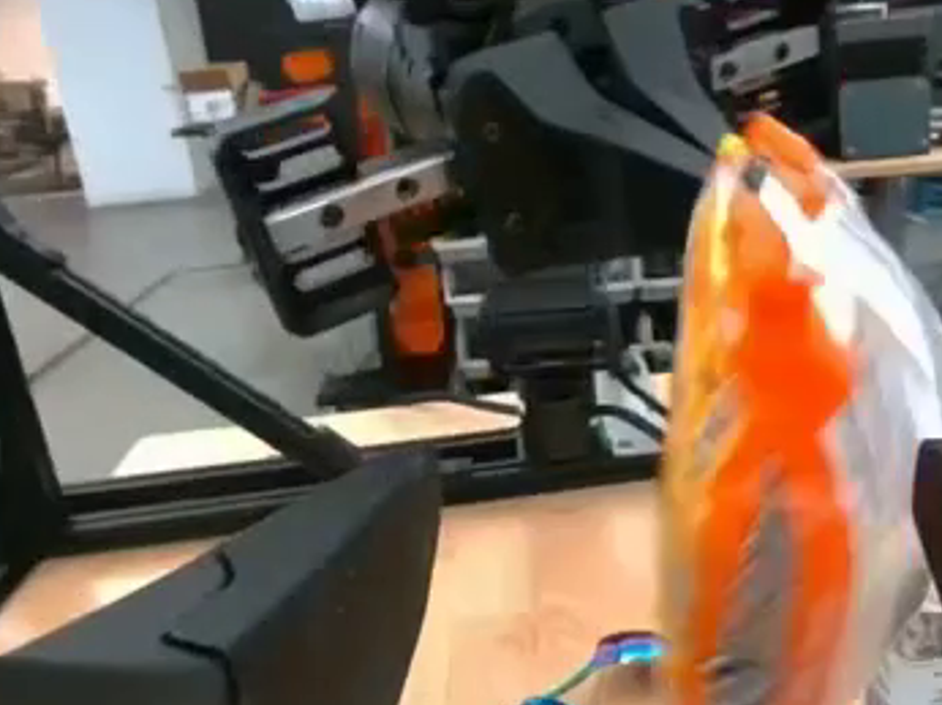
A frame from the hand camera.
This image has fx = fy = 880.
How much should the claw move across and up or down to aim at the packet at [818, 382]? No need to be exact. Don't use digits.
Right: two centimetres, up: one centimetre
